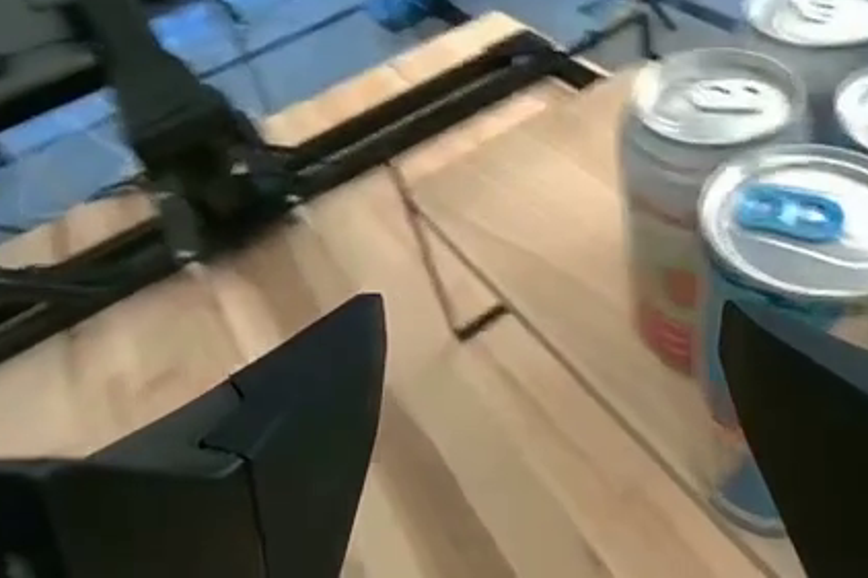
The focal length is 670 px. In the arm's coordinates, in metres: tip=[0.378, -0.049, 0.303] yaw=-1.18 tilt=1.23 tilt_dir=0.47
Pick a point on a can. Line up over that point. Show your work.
Can: at (817, 219)
Where the gripper would land: below the image
Error right in the image ≈ 0.058 m
Error up in the image ≈ 0.050 m
Image right, in the arm's axes = (cos(yaw), sin(yaw)) = (cos(-1.18), sin(-1.18)) = (0.381, -0.925)
Image up, in the arm's axes = (-sin(yaw), cos(yaw)) = (0.925, 0.381)
Move = error right × image right + error up × image up = 0.058 × (0.381, -0.925) + 0.050 × (0.925, 0.381) = (0.068, -0.035) m
New position = tip + move = (0.378, -0.049) + (0.068, -0.035) = (0.446, -0.084) m
Length of the move = √(0.068² + (-0.035)²) = 0.076 m
Lined up before moving (within 0.02 m)? 0.076 ≥ 0.02, so no
